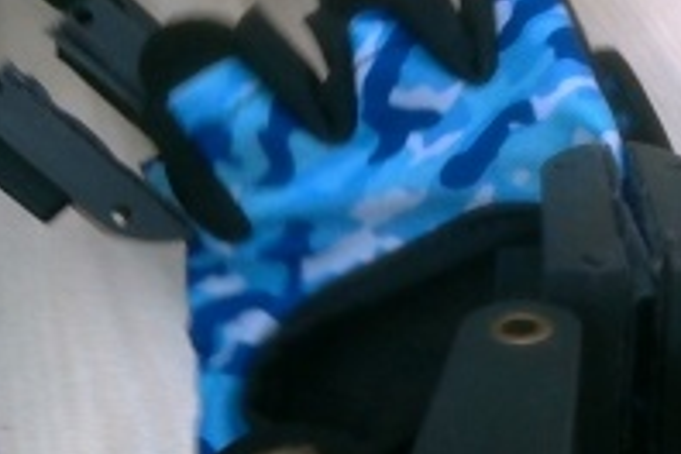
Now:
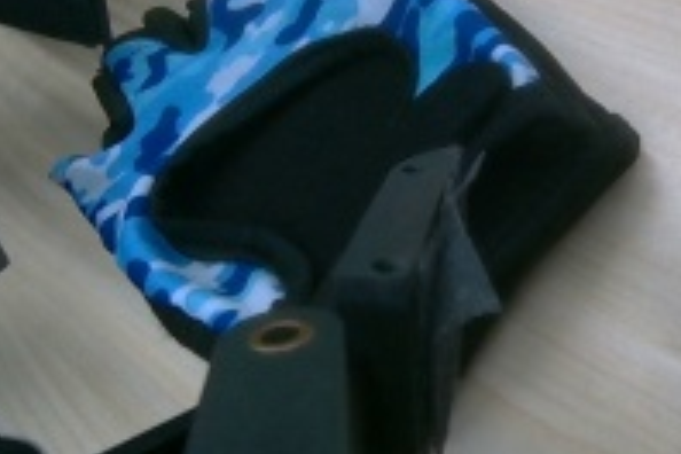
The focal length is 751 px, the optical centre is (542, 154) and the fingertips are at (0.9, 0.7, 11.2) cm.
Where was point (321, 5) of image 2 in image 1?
[508, 136]
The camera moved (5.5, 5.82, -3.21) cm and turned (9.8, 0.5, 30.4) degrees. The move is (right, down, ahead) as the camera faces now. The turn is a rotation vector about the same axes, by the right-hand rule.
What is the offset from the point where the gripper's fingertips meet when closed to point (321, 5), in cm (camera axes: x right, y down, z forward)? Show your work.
Same point in image 1: (508, 136)
Lens distortion: small
Corrected for the turn = (508, 136) rotated by (-9.8, -0.5, -30.4) degrees = (530, 281)
Parallax in y = 281 - 5 = 276 px
Pixels from centre = 281 - 154 = 127 px
Depth = (focal length * move down - pixels from centre * move ahead) / parallax = (751 * 5.82 - 127 * (-3.21)) / 276 = (4370.82 - (-407.67)) / 276 = 4778.49 / 276 = 17.3 cm
Right of the camera = (x - centre x) * depth / focal length = (321 - 542) * 17.3 / 751 = -5.1 cm
Down from the camera = (y - centre y) * depth / focal length = (5 - 154) * 17.3 / 751 = -3.4 cm
From the fingertips = (right, down, depth) - fingertips = (-5.1, -3.4, 17.3) - (0.9, 0.7, 11.2) = (-6.0, -4.1, 6.1) cm
If I closed now, would that point be between the fingertips? no
